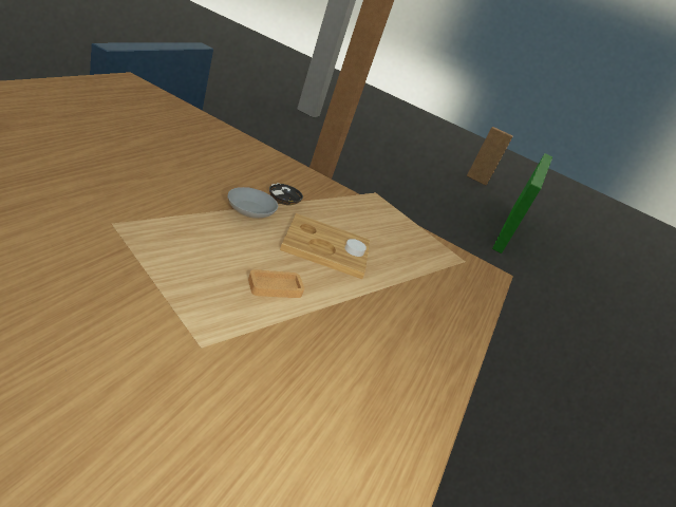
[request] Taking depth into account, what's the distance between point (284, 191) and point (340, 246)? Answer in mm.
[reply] 206 mm
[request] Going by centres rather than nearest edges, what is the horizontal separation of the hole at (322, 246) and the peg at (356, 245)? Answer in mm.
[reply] 63 mm
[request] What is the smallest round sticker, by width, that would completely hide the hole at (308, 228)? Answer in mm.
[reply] 31 mm
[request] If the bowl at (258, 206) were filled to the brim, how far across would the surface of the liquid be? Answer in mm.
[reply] 89 mm
